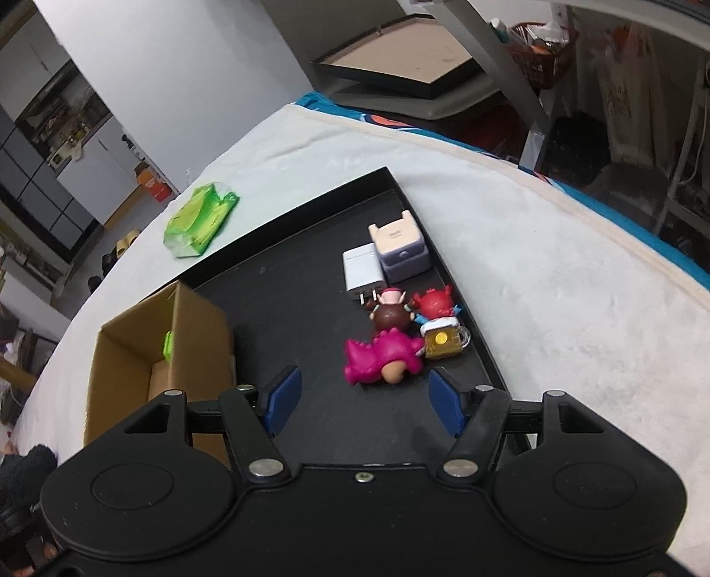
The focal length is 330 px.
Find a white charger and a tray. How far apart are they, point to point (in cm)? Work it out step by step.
White charger: at (362, 269), depth ≈ 31.5 cm
Tray: at (289, 289), depth ≈ 36.0 cm
Gap across the image ≈ 8.4 cm
Depth gap = 36.0 - 31.5 = 4.5 cm
Straight-line distance = sqrt(gap across the image^2 + depth gap^2) = sqrt(8.4^2 + 4.5^2) = 9.5 cm
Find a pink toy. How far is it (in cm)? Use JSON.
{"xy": [382, 355], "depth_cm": 25.2}
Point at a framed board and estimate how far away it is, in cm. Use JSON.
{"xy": [400, 62], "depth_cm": 59.4}
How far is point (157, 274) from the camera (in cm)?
51.4
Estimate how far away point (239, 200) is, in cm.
52.9
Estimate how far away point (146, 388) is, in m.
0.335
